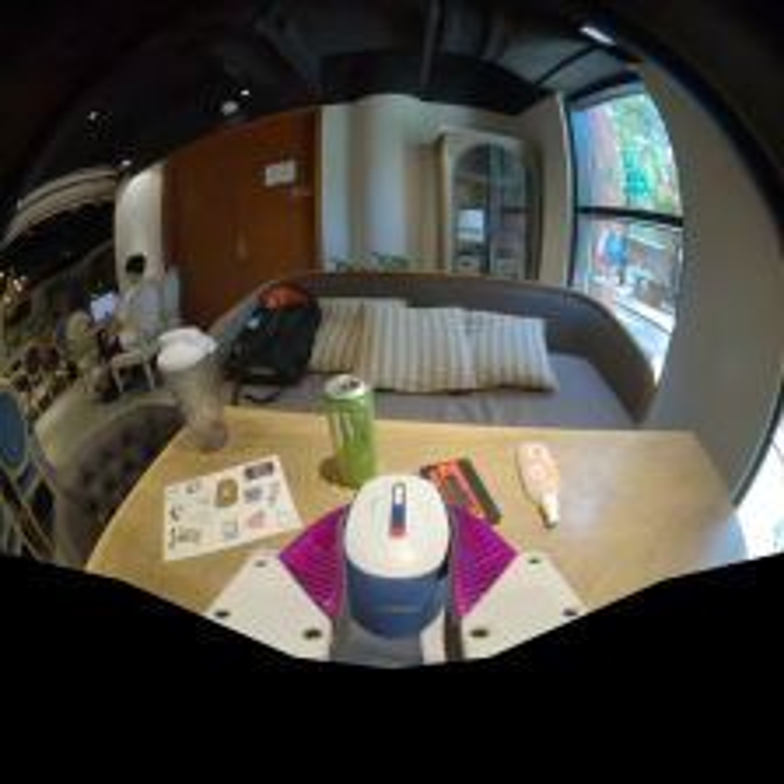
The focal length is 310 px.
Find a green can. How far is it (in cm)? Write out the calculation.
Location: (351, 428)
Edges: (334, 434), (372, 427)
Size in the image = √((372 - 334)² + (434 - 427)²) = 39 px
Actual size ≈ 4.8 cm
Distance = focal length × actual size / size in the image = 310 × 4.8 / 39 = 38.2 cm
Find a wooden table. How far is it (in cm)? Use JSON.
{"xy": [614, 526], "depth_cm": 31.9}
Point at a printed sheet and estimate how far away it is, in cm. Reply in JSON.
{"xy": [232, 505], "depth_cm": 38.1}
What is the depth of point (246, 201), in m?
2.395
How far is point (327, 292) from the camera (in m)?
1.486
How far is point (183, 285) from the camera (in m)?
2.787
